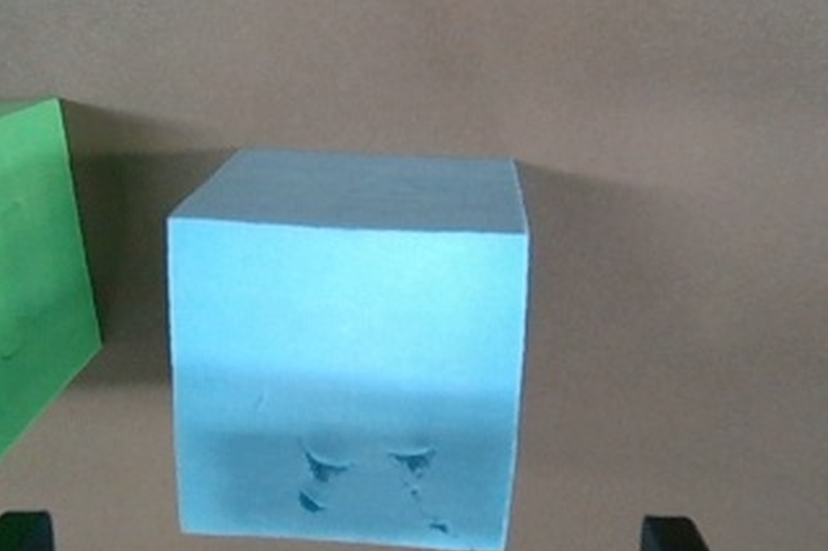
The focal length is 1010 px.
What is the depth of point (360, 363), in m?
0.172
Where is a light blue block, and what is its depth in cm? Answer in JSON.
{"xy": [345, 378], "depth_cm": 17.2}
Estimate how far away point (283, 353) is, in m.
0.172
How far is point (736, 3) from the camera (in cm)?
21.2
